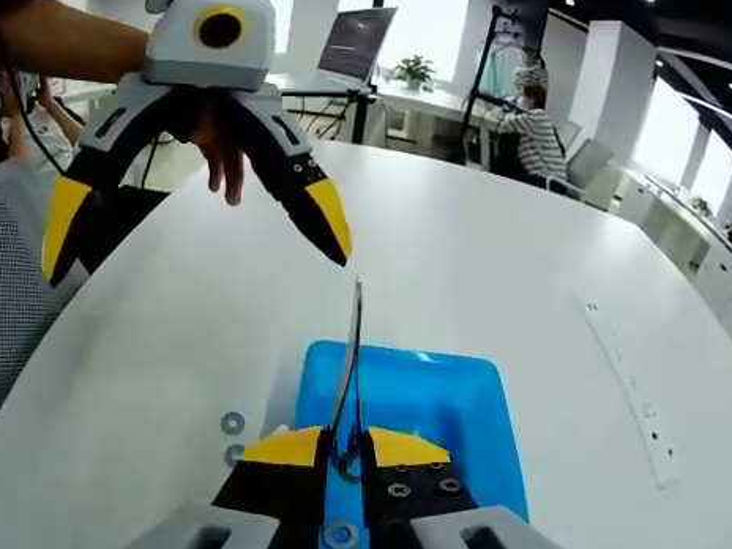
the depth at the point at (470, 324)?
a. 0.099 m b. 0.176 m c. 0.312 m d. 0.056 m
c. 0.312 m
Could you work out the distance between the point at (316, 92) and the container @ (444, 403)?
a. 0.724 m b. 0.368 m
a. 0.724 m
Give me the range from the camera to the point at (298, 463).
a. 0.052 m b. 0.120 m c. 0.079 m d. 0.182 m
c. 0.079 m
Which is at less depth: the point at (474, 215) or the container @ (444, 403)?
a. the container @ (444, 403) b. the point at (474, 215)
a. the container @ (444, 403)
